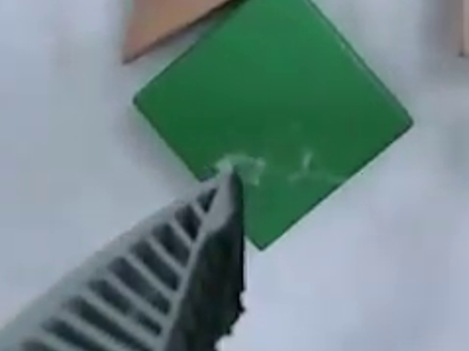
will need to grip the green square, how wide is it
approximately 3.4 centimetres
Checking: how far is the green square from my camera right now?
approximately 14.8 centimetres
